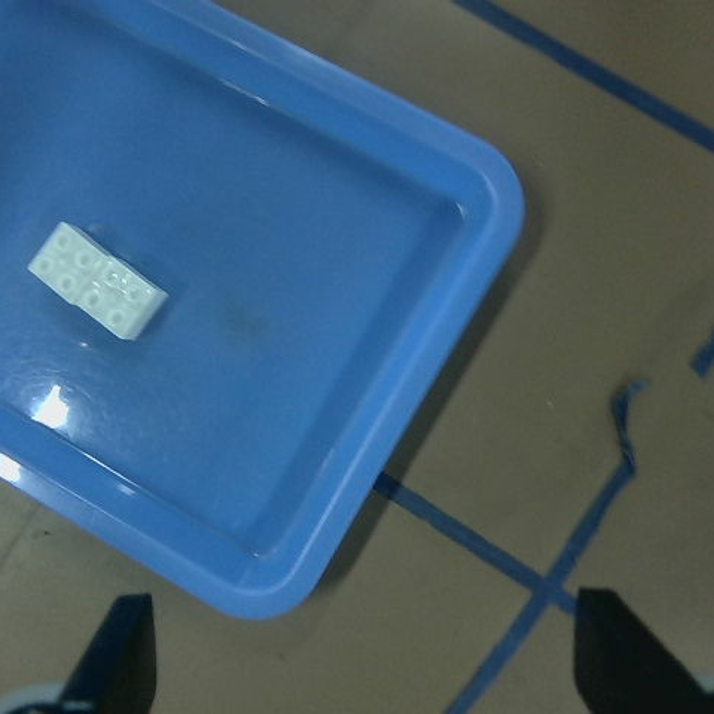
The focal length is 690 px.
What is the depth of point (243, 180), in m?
0.374
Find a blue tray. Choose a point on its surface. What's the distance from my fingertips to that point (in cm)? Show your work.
Where the fingertips would meet: at (362, 610), depth ≈ 16.0 cm
Blue tray: at (325, 229), depth ≈ 36.8 cm
Ahead = object depth − fingertip depth = 36.8 − 16.0 = 20.8 cm
Right of the fingertips ≈ -0.6 cm
Down from the fingertips ≈ -12.6 cm
Total distance = √(ahead² + right² + down²) = √(20.8² + (-0.6)² + (-12.6)²) = 24.3 cm
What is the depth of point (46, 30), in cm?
39.0
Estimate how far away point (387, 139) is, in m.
0.345
